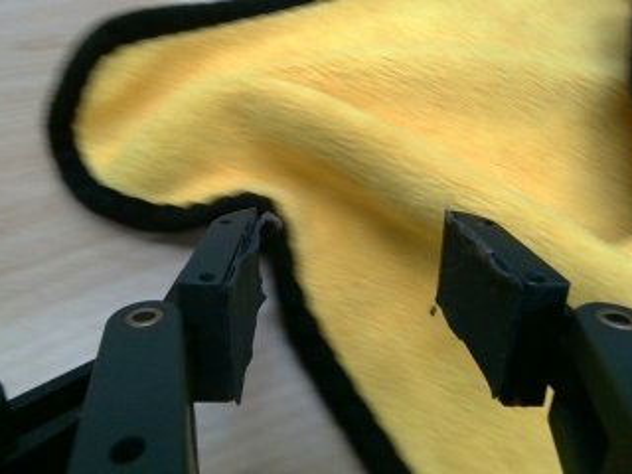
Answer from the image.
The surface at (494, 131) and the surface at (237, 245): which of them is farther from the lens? surface at (494, 131)
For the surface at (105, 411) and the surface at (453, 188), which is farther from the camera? surface at (453, 188)
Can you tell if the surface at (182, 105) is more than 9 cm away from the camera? yes
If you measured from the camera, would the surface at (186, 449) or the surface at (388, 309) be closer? surface at (186, 449)
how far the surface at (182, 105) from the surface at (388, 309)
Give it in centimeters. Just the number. 9.7
